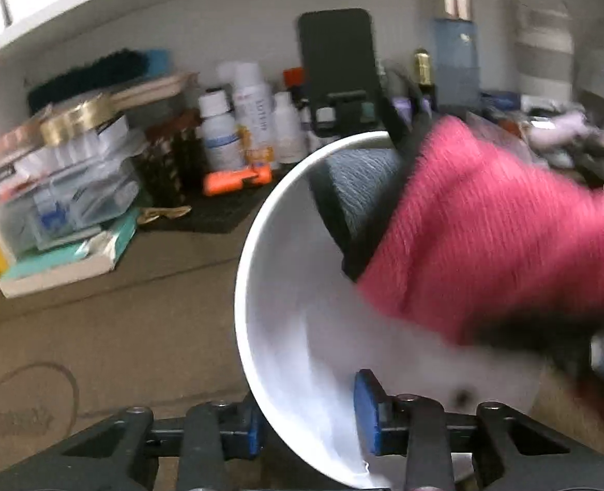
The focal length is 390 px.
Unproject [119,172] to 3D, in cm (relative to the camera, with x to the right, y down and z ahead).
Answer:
(-16.7, -7.0, 32.4)

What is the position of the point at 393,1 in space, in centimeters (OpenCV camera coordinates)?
(10.8, -30.7, 40.0)

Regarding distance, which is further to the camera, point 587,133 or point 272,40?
point 272,40

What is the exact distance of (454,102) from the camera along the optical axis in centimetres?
42.8

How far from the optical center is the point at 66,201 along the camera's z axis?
0.307 metres

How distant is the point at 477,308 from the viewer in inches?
3.75

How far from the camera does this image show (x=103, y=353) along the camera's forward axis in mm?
222

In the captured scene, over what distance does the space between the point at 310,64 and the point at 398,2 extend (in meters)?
0.202

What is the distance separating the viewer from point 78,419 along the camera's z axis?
0.585ft

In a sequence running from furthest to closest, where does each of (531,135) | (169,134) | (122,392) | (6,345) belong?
(169,134), (531,135), (6,345), (122,392)

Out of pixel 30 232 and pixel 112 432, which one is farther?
pixel 30 232

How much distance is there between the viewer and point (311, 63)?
31.3 centimetres

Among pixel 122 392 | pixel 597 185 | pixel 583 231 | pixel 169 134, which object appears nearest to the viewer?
pixel 583 231

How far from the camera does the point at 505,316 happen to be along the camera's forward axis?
0.093 meters

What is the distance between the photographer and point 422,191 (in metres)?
0.099

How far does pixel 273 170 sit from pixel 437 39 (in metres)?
0.262

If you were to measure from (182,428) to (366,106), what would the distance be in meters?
0.317

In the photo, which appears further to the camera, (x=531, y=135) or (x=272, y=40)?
(x=272, y=40)

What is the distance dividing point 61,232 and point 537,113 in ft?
1.692

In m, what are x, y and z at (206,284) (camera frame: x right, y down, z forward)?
(-0.068, 0.027, 0.267)

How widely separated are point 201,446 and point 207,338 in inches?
5.93

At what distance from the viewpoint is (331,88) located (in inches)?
12.82
